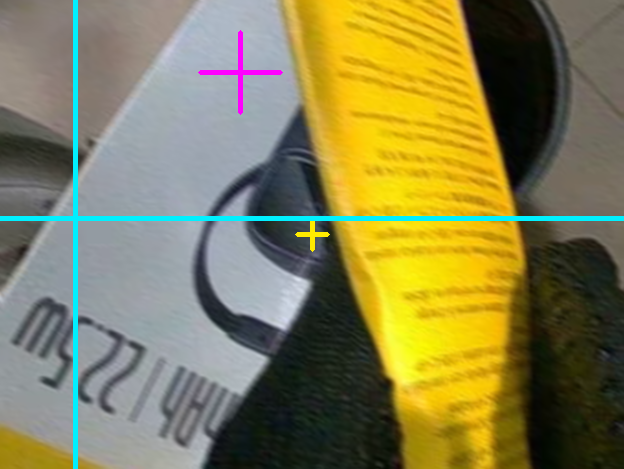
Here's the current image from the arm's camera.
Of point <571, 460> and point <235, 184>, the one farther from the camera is point <235, 184>.
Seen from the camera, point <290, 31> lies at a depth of 7.8 cm.
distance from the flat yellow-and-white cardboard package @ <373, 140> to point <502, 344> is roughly 2.6 cm
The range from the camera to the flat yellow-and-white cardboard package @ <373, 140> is 7.8 cm.
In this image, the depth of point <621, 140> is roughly 71.1 cm.
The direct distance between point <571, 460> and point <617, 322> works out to 1.4 cm.
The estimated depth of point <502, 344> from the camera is 7.8 cm.
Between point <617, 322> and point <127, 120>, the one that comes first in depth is point <617, 322>.
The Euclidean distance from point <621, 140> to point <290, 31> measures 70.9 cm.
